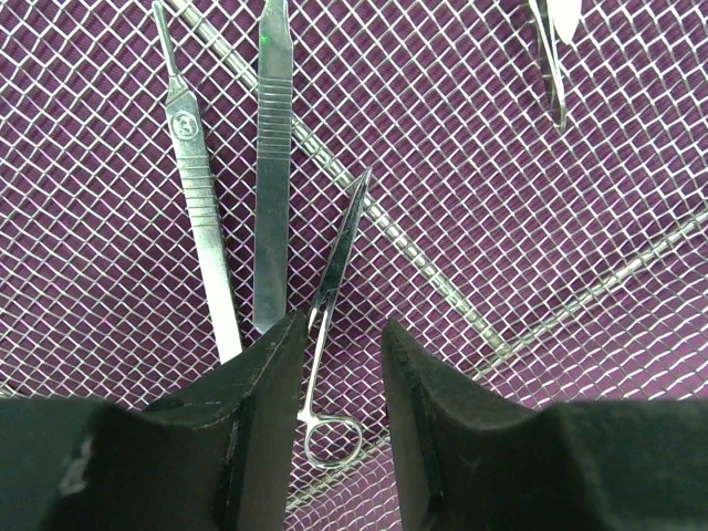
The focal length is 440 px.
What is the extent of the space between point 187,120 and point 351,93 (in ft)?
0.153

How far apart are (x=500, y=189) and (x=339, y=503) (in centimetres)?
15.5

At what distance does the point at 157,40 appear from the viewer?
115mm

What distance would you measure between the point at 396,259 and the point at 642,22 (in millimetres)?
97

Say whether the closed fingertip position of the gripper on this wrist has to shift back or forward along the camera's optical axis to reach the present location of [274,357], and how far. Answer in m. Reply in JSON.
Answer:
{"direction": "back", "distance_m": 0.049}

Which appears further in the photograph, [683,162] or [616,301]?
[616,301]

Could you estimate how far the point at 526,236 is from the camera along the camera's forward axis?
5.74 inches

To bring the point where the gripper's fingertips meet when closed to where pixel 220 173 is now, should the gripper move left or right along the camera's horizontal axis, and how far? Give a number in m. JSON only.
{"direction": "left", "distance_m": 0.036}

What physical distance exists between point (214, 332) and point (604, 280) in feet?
0.468

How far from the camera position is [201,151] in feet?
0.411

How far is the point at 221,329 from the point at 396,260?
65mm

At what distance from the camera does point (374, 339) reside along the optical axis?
0.529 feet

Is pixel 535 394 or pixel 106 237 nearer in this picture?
pixel 106 237

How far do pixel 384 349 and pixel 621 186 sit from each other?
0.311 feet

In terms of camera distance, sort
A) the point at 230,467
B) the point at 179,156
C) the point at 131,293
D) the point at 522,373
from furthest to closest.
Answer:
1. the point at 522,373
2. the point at 131,293
3. the point at 179,156
4. the point at 230,467

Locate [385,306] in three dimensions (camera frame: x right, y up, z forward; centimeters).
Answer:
(1.4, -1.4, 15.6)

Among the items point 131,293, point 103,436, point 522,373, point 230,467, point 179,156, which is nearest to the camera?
point 103,436

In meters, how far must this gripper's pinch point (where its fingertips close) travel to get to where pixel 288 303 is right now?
0.020

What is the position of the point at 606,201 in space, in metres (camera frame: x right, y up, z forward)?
(0.087, 0.022, 0.143)

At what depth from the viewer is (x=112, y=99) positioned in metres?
0.121

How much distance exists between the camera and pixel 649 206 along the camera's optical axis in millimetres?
144

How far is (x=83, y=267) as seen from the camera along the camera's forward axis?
0.466 feet

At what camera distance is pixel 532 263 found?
0.150 metres

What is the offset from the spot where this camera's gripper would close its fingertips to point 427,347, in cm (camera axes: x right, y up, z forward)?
(3.3, -1.2, 1.7)

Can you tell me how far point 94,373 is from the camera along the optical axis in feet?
0.527

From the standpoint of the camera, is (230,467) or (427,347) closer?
(230,467)

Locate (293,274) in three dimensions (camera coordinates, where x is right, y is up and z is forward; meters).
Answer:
(-0.018, -0.002, 0.148)
